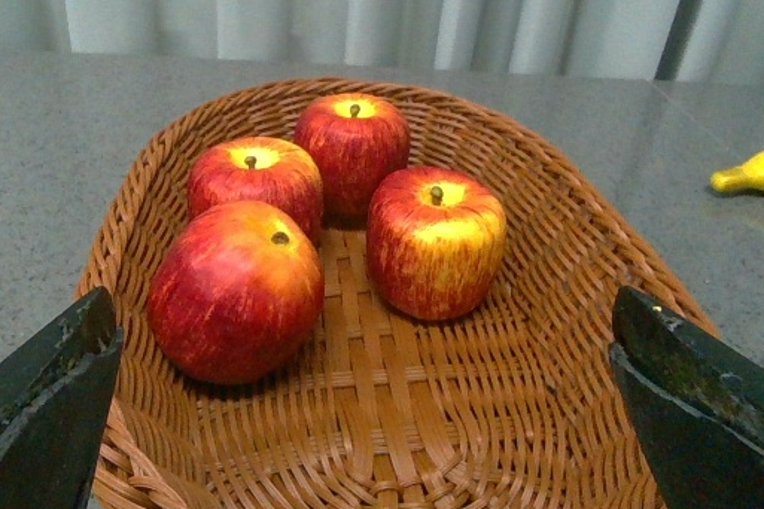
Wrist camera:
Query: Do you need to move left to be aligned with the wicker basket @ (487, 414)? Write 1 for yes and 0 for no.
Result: 0
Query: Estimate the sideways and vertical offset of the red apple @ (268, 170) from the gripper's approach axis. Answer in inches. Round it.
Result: Left by 1 inch; down by 3 inches.
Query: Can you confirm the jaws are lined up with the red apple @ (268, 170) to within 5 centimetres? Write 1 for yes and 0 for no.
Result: 0
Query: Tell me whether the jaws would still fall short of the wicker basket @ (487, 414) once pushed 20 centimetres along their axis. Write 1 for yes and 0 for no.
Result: 0
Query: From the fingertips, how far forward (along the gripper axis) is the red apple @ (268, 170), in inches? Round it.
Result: 7 inches.
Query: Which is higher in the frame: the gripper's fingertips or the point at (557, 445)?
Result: The gripper's fingertips are higher in the frame.
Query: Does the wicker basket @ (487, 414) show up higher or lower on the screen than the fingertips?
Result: In the picture, the wicker basket @ (487, 414) appears lower than the fingertips.
